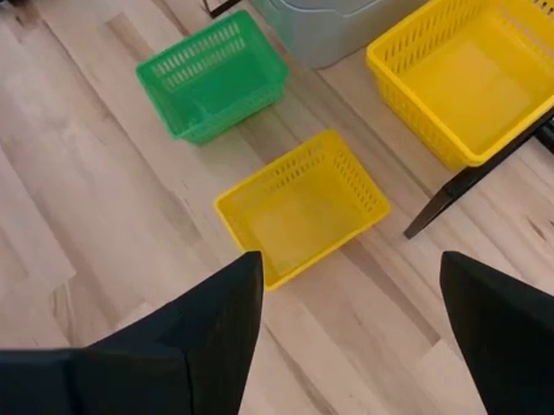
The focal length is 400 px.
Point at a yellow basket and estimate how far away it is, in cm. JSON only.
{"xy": [487, 55], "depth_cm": 34.4}
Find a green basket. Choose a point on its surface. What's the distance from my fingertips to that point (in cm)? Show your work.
Where the fingertips would meet: pixel (358, 266), depth: about 10.9 cm
Green basket: pixel (214, 78), depth: about 52.0 cm
Ahead = object depth - fingertip depth = 52.0 - 10.9 = 41.1 cm
Right of the fingertips: about -14.9 cm
Down from the fingertips: about -17.7 cm
Total distance = sqrt(ahead^2 + right^2 + down^2) = sqrt(41.1^2 + (-14.9)^2 + (-17.7)^2) = 47.2 cm
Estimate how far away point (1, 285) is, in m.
0.458
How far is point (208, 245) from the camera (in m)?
0.462
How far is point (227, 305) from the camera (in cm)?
7.4
